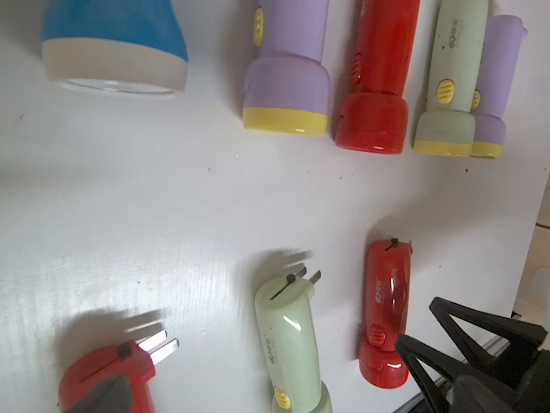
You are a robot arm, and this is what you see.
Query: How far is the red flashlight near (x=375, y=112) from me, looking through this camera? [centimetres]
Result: roughly 20.6 centimetres
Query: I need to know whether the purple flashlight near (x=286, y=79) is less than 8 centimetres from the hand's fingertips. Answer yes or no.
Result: no
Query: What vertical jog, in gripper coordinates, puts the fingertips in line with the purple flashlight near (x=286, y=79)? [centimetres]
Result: 6.8 centimetres up
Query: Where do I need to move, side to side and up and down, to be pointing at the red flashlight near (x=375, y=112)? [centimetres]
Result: 5.3 centimetres right, 4.5 centimetres up
